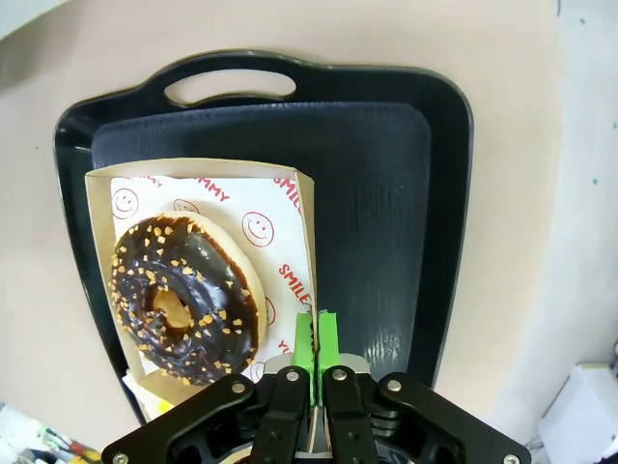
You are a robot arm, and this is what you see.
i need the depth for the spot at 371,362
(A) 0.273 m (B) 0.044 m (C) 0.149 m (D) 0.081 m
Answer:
A
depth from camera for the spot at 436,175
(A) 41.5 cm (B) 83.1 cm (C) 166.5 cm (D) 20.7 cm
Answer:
D
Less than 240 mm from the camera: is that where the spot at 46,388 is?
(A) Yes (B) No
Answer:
B
